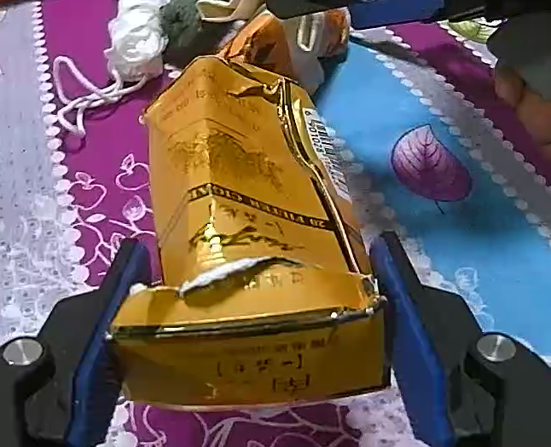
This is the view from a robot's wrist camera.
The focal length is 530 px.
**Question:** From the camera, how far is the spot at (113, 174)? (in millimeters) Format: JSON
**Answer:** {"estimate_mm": 209}

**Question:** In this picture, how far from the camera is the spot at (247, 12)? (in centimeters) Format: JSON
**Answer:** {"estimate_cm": 23.8}

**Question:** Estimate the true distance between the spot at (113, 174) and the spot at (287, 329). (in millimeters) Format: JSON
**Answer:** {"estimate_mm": 143}

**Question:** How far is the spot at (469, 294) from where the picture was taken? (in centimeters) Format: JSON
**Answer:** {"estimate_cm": 19.1}

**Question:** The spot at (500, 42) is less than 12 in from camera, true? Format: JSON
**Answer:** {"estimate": true}

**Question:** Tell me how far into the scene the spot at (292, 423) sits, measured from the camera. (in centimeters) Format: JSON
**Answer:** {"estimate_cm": 15.2}

